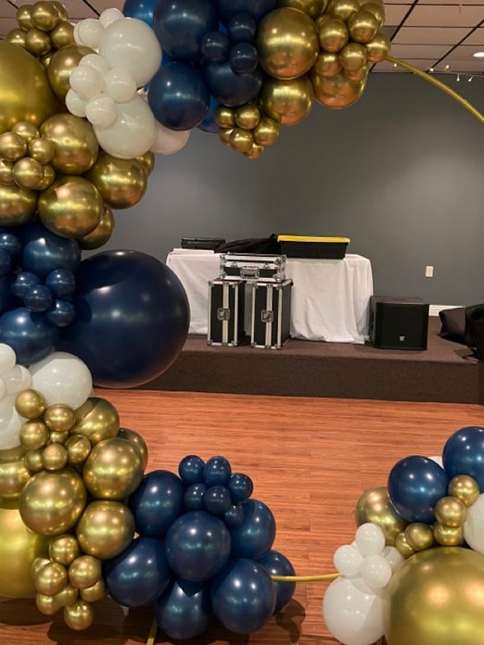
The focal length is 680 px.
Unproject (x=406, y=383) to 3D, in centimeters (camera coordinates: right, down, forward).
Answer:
(107, 39, 448)

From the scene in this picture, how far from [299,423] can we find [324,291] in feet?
3.87

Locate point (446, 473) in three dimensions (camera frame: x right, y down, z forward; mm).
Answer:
(564, 414, 1908)

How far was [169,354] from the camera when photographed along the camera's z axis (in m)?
2.05

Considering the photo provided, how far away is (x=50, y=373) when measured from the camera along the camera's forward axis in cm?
186

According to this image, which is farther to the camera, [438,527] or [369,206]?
[369,206]

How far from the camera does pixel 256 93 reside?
73.5 inches

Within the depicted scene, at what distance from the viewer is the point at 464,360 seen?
14.7 ft

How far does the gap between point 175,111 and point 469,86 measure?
17.6 ft

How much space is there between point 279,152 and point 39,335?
508cm

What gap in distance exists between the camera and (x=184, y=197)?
6638 mm

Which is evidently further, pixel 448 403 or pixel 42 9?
pixel 448 403

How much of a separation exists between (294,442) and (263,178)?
140 inches

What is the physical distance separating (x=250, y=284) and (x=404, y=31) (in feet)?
7.36

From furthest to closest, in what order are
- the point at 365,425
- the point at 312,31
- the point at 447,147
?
the point at 447,147
the point at 365,425
the point at 312,31

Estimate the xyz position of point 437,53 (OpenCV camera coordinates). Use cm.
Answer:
(163, -225, 557)

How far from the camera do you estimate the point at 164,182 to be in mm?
6614

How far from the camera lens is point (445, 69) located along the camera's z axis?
6.23 meters

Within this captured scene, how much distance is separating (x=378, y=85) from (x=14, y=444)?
5.56 meters

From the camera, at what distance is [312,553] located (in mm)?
2551

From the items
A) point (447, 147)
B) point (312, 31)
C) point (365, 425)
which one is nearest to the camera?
point (312, 31)

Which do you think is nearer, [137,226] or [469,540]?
[469,540]

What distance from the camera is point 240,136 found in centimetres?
191
